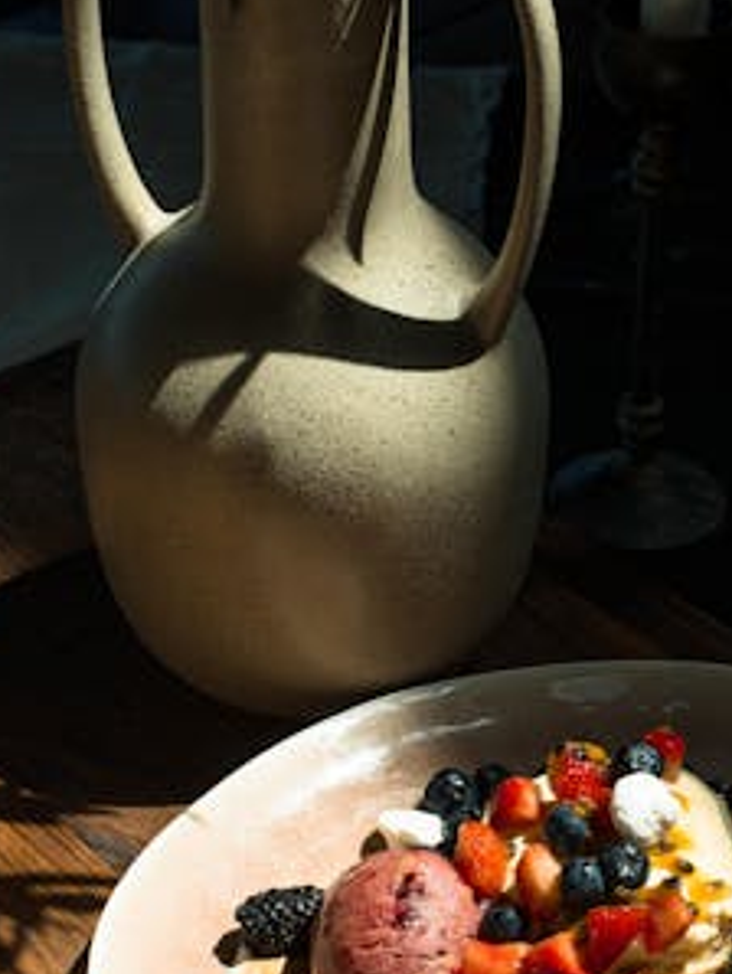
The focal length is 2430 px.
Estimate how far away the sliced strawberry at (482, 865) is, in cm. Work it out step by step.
Edges: (481, 820), (482, 900)
Actual span ≈ 2.5 cm
Span in the image = √((482 − 481)² + (900 − 820)²) = 80 px
Depth = focal length × actual span / span in the image = 2430 × 2.5 / 80 = 75.9 cm
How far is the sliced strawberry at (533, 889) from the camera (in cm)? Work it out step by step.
Edges: (536, 842), (533, 926)
Actual span ≈ 2.6 cm
Span in the image = √((536 − 533)² + (926 − 842)²) = 84 px
Depth = focal length × actual span / span in the image = 2430 × 2.6 / 84 = 75.2 cm
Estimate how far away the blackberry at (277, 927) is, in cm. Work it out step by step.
Edges: (234, 919), (318, 919)
Actual span ≈ 2.6 cm
Span in the image = 318 − 234 = 84 px
Depth = focal length × actual span / span in the image = 2430 × 2.6 / 84 = 75.2 cm
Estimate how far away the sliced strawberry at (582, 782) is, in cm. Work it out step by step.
Edges: (583, 742), (583, 812)
Actual span ≈ 2.2 cm
Span in the image = 812 − 742 = 70 px
Depth = focal length × actual span / span in the image = 2430 × 2.2 / 70 = 76.4 cm
